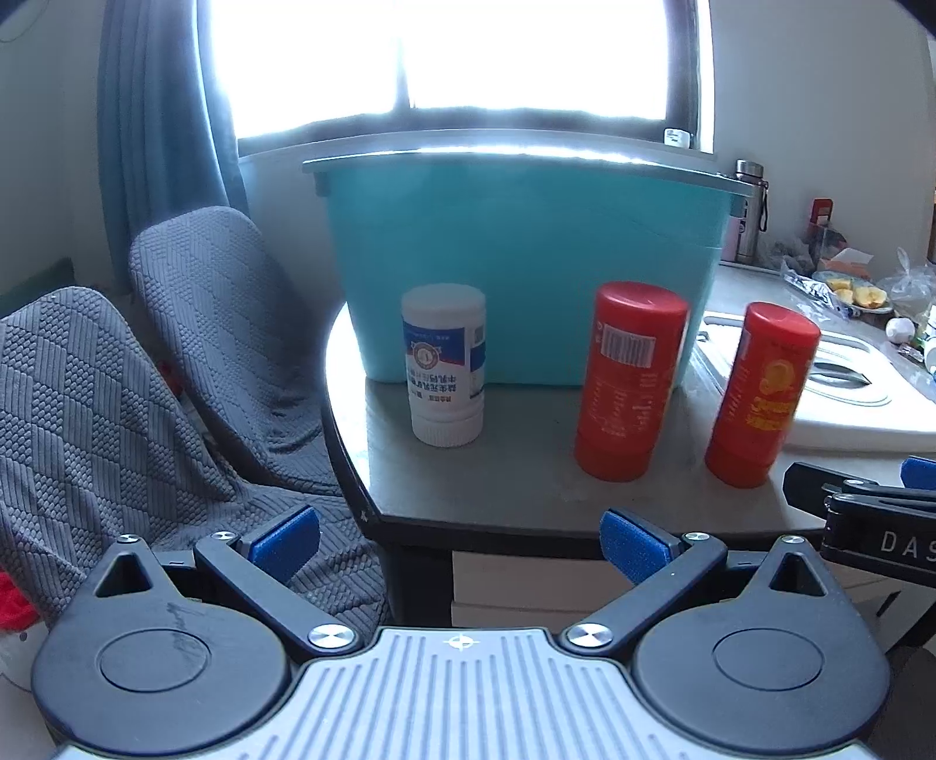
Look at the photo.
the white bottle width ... 0.047 meters
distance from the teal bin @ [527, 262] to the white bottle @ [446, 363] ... 0.091 meters
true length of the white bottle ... 0.102 meters
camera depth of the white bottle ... 0.248 meters
